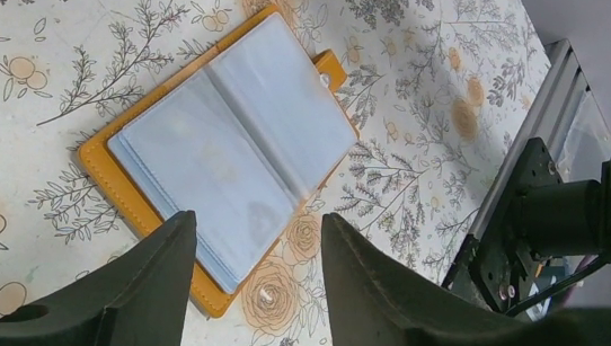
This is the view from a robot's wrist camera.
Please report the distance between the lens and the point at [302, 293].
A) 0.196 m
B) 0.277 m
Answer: B) 0.277 m
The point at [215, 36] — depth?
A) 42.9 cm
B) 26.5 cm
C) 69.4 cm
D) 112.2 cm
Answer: B) 26.5 cm
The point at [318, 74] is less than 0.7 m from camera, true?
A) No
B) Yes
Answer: B) Yes
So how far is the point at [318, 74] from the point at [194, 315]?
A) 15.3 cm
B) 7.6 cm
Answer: A) 15.3 cm
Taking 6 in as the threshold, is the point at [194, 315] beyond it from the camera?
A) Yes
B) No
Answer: A) Yes
